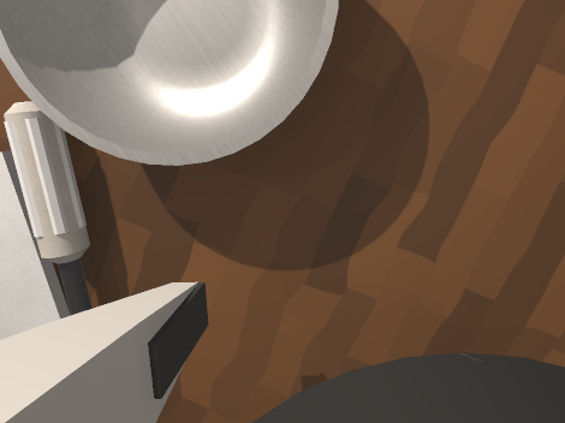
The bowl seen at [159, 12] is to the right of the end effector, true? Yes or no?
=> No
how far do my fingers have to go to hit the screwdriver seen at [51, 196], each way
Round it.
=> 10 centimetres to the left / 2 centimetres up / 1 centimetre forward
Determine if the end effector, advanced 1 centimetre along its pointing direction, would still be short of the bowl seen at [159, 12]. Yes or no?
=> Yes
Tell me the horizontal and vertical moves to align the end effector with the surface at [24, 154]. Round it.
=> 10 centimetres to the left / 4 centimetres up
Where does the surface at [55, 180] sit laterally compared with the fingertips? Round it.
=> 10 centimetres to the left
